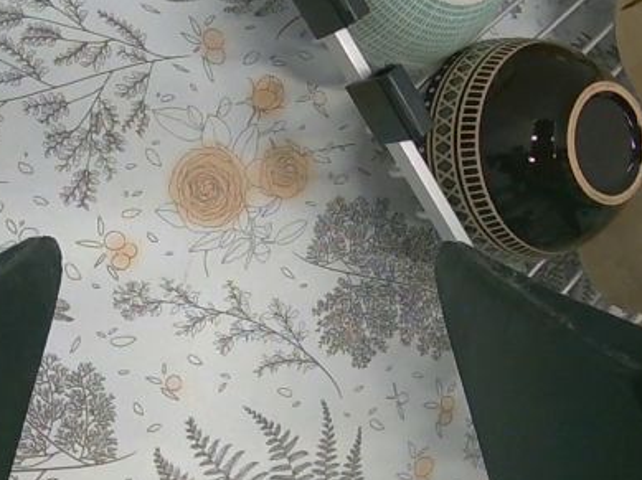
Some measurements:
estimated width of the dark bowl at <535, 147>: 0.086m
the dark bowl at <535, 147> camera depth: 0.267m
